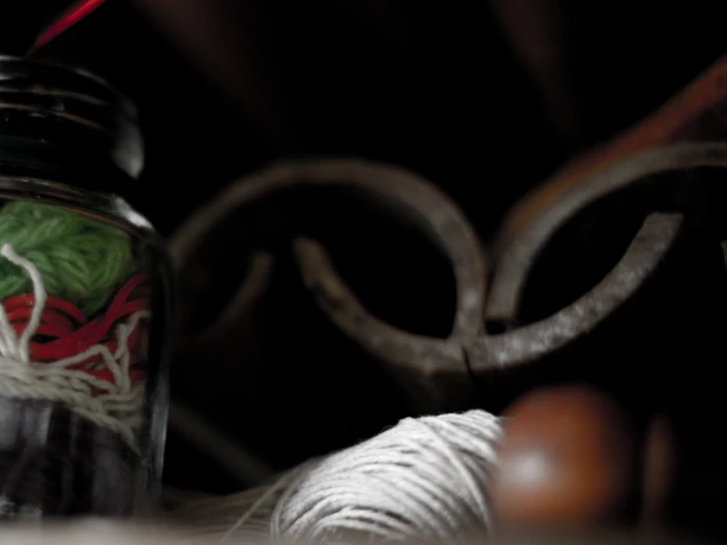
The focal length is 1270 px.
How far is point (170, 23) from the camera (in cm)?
43.7
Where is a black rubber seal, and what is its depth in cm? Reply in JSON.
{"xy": [10, 158], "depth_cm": 38.5}
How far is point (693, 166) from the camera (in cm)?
37.2
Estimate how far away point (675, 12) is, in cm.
43.1
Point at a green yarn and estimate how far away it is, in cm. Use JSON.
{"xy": [35, 238], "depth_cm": 37.1}
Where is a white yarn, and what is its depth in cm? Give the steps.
Pixel: (370, 489)
Endpoints: (184, 527), (493, 461)
Size in the image = √((493 - 184)² + (527 - 461)²) = 316 px
Actual size ≈ 8.6 cm
Distance from the camera = focal length · actual size / size in the image = 1270 · 8.6 / 316 = 34.6 cm
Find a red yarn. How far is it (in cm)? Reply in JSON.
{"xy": [75, 329], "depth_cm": 36.6}
